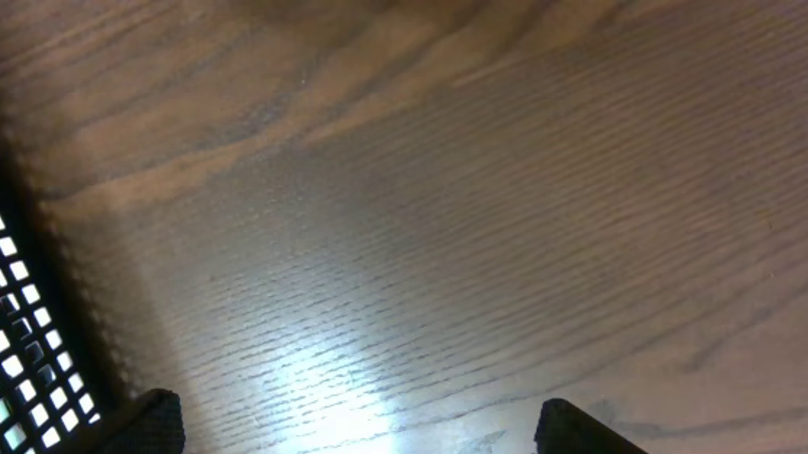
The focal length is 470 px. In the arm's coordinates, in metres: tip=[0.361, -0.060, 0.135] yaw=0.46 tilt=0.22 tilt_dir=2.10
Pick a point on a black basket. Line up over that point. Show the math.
Black basket: pixel (3, 382)
Where the gripper would land: (361, 266)
Gap right in the picture: about -0.145 m
Gap up in the picture: about -0.036 m
Picture right, in the arm's axes = (cos(yaw), sin(yaw)) = (cos(0.46), sin(0.46)) = (0.896, 0.444)
Picture up, in the arm's axes = (-sin(yaw), cos(yaw)) = (-0.444, 0.896)
Move = gap right * picture right + gap up * picture up = -0.145 * (0.896, 0.444) + (-0.036) * (-0.444, 0.896) = (-0.114, -0.097) m
Target = tip + move = (0.361, -0.060) + (-0.114, -0.097) = (0.247, -0.157) m
Length of the move = sqrt((-0.114)^2 + (-0.097)^2) = 0.150 m
Already lined up (within 0.02 m)? 0.150 >= 0.02, so no
